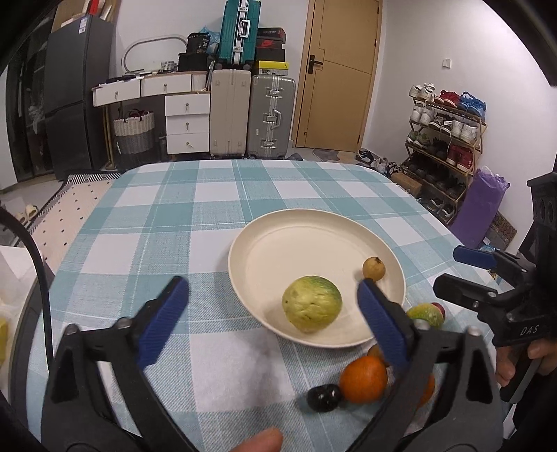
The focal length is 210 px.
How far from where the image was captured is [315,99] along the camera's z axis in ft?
7.10

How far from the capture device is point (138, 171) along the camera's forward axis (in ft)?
1.52

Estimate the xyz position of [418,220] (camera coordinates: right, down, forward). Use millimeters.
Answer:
(344, 5, 424)

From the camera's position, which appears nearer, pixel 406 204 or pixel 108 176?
pixel 406 204

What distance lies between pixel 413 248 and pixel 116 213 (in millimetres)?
551

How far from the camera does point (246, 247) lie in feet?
0.91

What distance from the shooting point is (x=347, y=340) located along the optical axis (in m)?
0.18

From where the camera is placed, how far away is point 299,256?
287 mm

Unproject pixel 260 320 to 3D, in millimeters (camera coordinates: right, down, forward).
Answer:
(-11, 90, 174)

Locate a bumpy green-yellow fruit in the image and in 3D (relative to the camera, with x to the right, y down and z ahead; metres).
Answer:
(312, 304), at (0.033, 0.074, 0.171)

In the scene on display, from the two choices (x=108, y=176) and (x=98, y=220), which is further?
(x=108, y=176)

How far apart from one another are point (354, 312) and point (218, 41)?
200.9 centimetres

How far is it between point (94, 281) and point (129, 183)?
286 millimetres

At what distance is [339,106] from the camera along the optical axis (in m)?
2.26

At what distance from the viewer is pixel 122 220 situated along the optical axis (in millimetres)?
305

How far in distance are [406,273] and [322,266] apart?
5.59 inches

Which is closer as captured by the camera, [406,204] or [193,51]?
[406,204]

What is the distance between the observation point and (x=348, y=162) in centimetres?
234.1
